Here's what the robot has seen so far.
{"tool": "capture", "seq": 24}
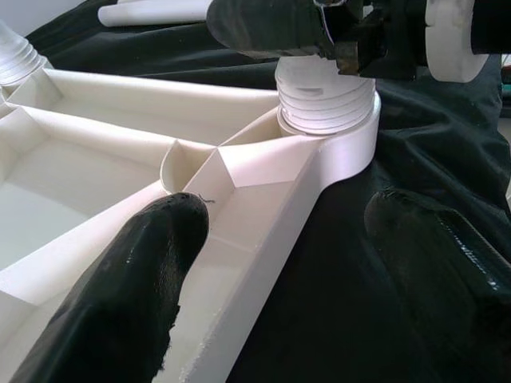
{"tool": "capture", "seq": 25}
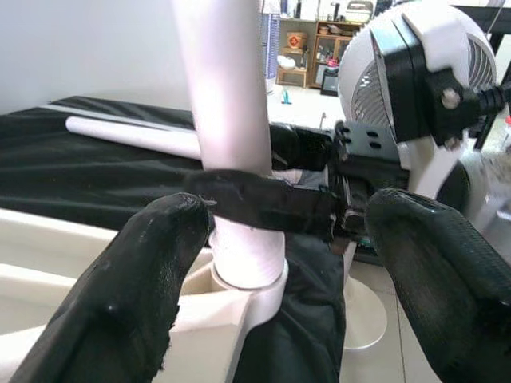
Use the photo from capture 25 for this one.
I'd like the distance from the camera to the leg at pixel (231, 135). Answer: 14.7 centimetres, roughly.
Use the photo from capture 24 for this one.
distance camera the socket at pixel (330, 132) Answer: It's roughly 18.6 centimetres from the lens.
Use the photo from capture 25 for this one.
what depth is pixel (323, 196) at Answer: I'd say 14.6 centimetres.
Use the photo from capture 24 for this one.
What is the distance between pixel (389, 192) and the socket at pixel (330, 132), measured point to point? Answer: Roughly 10.1 centimetres.
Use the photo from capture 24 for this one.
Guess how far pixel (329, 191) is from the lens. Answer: I'd estimate 21.0 centimetres.
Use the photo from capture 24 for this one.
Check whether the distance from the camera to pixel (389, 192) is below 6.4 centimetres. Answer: no
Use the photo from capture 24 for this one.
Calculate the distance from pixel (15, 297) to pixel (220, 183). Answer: Around 13.4 centimetres.
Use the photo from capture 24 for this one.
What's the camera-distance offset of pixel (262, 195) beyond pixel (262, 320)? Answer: About 4.1 centimetres further away.
